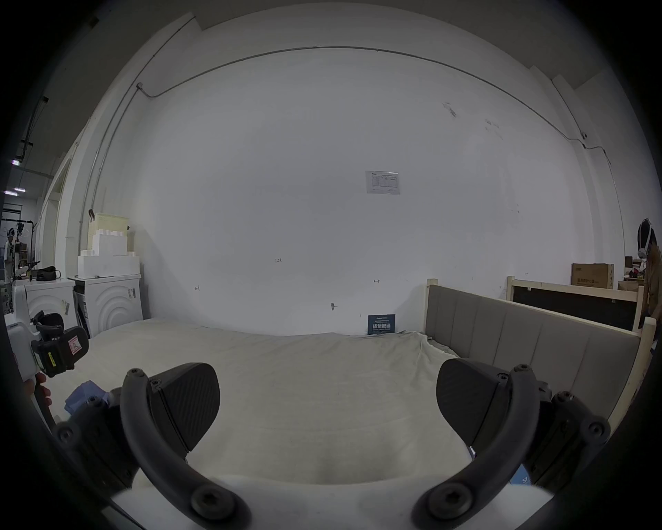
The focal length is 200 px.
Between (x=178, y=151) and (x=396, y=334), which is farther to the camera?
(x=178, y=151)

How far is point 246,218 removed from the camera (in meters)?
1.194

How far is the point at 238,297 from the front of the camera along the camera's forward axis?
120.0 centimetres

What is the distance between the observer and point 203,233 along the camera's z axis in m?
1.199

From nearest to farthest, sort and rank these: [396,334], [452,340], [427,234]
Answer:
[452,340] → [396,334] → [427,234]

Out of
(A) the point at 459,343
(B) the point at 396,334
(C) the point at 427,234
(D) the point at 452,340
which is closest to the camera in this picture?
(A) the point at 459,343

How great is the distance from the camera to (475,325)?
599 mm

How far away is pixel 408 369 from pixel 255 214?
1.219m

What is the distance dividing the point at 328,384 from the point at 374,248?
0.828m

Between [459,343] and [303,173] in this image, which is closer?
[459,343]

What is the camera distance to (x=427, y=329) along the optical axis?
3.377 ft

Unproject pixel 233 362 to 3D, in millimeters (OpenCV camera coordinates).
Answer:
(-429, 427, 724)

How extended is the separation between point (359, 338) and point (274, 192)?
1051mm

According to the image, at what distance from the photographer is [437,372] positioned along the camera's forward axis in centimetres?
61.6

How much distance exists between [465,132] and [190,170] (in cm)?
229.8

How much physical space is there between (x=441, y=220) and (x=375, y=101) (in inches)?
41.72

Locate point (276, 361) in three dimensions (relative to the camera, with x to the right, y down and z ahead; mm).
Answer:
(-247, 429, 787)

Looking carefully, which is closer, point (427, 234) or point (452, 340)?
point (452, 340)

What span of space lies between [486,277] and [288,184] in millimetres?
1576

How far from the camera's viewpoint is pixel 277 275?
3.926ft

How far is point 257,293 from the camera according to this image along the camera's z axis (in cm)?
119.8

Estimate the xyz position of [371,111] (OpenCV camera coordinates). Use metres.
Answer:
(0.306, -1.159, 1.164)

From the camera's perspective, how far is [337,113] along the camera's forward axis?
3.839 feet
